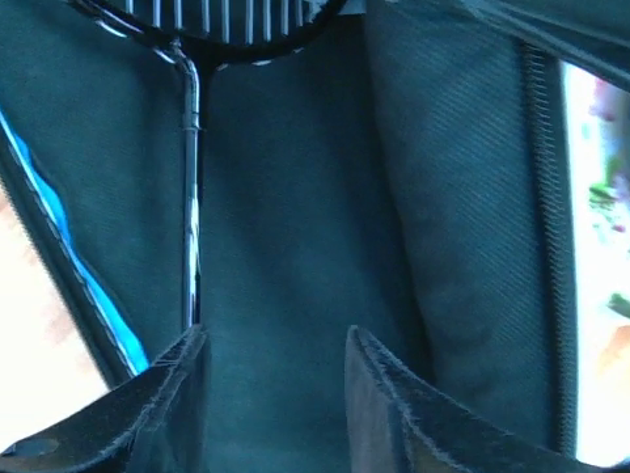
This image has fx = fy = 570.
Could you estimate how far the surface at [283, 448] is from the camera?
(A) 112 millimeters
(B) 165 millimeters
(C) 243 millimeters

C

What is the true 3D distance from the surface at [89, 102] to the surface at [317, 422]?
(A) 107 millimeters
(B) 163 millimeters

B

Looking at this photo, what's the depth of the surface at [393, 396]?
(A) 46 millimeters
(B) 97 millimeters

B

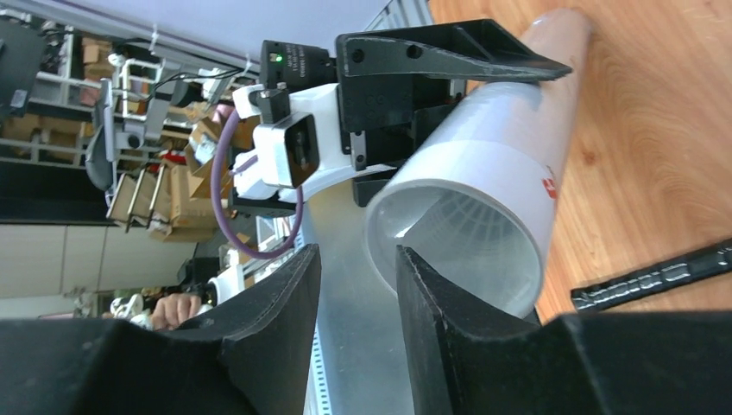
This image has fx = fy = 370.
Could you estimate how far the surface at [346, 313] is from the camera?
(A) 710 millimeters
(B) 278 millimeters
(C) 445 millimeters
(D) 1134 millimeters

A

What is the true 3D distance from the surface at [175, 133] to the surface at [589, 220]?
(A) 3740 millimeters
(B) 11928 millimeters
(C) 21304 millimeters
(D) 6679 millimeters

A

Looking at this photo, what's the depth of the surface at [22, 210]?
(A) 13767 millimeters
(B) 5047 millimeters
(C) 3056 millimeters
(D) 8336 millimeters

C

